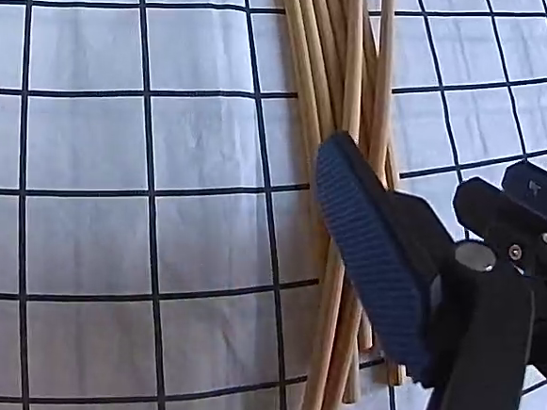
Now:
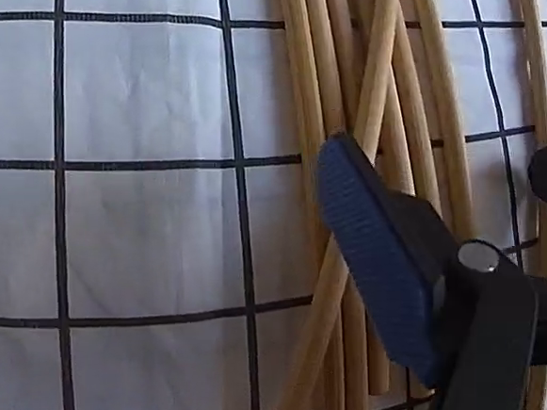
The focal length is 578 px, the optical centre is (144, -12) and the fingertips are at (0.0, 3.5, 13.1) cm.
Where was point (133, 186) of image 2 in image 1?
[198, 205]
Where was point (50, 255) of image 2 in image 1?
[146, 252]
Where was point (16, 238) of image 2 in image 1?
[123, 241]
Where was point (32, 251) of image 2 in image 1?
[135, 249]
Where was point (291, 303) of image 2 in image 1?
[305, 283]
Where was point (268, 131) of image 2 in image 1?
[288, 168]
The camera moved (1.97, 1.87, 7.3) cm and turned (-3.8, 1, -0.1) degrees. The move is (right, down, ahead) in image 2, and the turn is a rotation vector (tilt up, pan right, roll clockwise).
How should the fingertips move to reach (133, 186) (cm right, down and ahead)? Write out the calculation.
Same point in image 1: (198, 205)
Lens distortion: too large to triangulate
Depth by eye ~ 13.7 cm
Right of the camera ~ -0.3 cm
Down from the camera ~ 4.9 cm
Offset = (right, down, depth) - fingertips = (-0.3, 4.9, 13.7) - (0.0, 3.5, 13.1) = (-0.3, 1.4, 0.6) cm
Between the fingers? maybe
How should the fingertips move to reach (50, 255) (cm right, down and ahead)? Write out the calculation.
Same point in image 1: (146, 252)
Lens distortion: too large to triangulate
Depth by eye ~ 12.7 cm
Right of the camera ~ -2.2 cm
Down from the camera ~ 6.4 cm
Offset = (right, down, depth) - fingertips = (-2.2, 6.4, 12.7) - (0.0, 3.5, 13.1) = (-2.2, 2.9, -0.4) cm
Between the fingers? no
